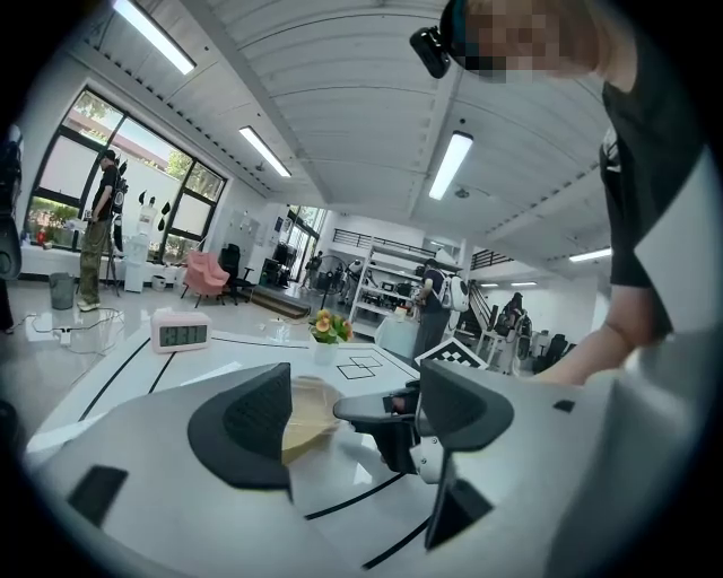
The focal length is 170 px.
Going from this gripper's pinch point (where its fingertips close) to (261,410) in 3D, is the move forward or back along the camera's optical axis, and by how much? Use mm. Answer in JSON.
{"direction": "back", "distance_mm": 55}

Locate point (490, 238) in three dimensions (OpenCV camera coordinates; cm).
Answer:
(287.5, -101.1, 313.2)

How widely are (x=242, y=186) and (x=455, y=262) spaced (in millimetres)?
5141

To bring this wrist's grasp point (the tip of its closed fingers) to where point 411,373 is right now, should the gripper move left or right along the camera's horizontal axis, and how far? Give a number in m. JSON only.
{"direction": "right", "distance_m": 0.162}

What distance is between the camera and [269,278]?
4.102 m

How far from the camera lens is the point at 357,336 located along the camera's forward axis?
3.006m

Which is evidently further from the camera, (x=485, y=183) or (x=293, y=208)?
(x=293, y=208)

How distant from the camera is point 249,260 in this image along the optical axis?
3627 mm

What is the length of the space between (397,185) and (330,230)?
1.936 m

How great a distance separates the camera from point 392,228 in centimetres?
379.5

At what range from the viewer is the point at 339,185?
3.127m

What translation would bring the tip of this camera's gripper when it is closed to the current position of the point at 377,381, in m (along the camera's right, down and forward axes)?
(0.041, 0.209, 0.315)

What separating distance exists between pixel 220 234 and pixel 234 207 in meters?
0.693

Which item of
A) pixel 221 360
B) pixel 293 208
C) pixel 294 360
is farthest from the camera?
pixel 293 208

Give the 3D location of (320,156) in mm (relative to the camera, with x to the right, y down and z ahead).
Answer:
(-636, -2080, 2336)

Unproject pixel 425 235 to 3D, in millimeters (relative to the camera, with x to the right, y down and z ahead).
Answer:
(1512, -1141, 3702)

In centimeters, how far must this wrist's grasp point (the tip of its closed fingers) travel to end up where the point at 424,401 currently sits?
4.2

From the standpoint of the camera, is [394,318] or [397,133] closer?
[397,133]

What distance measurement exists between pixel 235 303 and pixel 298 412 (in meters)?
3.360

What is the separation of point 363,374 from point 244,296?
12.184ft

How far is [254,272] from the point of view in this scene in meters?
3.798

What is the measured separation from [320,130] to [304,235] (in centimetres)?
264.9

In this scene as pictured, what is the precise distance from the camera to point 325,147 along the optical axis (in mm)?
2106

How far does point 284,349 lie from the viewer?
1.498 ft

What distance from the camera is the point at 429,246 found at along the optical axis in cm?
375.4

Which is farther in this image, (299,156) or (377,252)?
(377,252)

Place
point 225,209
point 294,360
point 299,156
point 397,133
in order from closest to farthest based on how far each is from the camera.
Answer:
1. point 294,360
2. point 397,133
3. point 299,156
4. point 225,209
